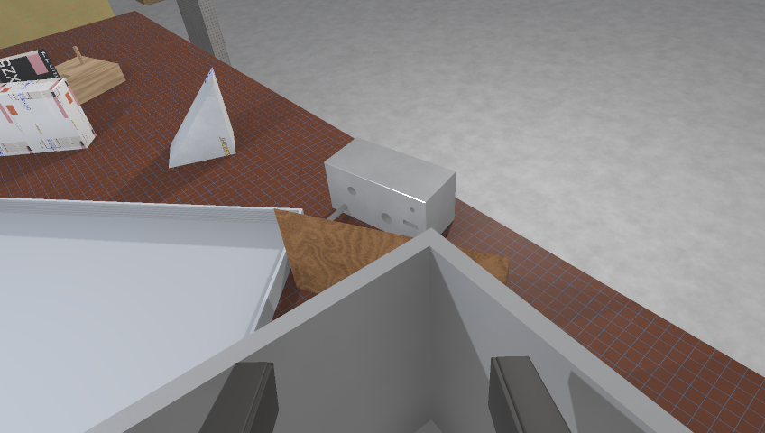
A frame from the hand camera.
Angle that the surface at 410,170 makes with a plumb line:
90 deg
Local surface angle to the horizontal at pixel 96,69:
2 deg
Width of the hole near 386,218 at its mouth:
1.0 cm
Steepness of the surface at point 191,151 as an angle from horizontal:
90 deg
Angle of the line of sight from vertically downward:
49 deg
